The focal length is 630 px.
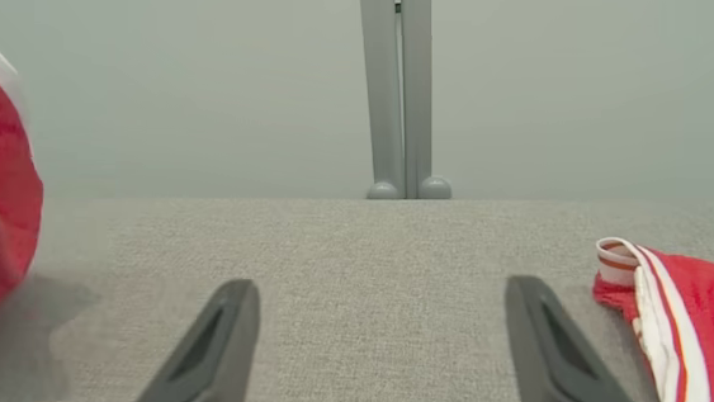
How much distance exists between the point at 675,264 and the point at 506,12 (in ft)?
1.337

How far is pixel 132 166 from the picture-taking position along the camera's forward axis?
71.8cm

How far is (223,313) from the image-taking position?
0.096 m

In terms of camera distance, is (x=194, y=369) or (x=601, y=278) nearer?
(x=194, y=369)

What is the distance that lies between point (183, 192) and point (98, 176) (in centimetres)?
10.3

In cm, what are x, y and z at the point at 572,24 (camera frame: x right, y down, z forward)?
(20.9, -17.0, 61.2)

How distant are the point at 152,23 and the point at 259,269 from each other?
0.401 m

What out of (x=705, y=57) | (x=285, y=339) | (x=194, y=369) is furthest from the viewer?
(x=705, y=57)

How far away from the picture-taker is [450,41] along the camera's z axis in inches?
25.22

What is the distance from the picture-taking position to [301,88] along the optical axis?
656 mm

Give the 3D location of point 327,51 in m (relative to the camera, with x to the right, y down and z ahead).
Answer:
(-0.029, -0.150, 0.636)

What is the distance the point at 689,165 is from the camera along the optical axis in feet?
2.110

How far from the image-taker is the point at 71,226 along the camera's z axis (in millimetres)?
406

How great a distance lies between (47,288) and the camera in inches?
13.22

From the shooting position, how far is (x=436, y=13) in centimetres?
63.2

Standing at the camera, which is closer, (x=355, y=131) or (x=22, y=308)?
(x=22, y=308)

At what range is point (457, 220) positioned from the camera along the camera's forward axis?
1.259ft

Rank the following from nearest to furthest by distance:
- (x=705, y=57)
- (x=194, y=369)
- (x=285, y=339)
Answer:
(x=194, y=369) < (x=285, y=339) < (x=705, y=57)

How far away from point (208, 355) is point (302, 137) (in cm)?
60.3

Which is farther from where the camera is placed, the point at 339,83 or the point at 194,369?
the point at 339,83

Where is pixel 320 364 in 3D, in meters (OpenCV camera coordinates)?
(-0.016, 0.070, 0.263)

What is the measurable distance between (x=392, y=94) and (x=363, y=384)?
0.451 m

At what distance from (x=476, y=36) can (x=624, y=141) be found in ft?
0.619
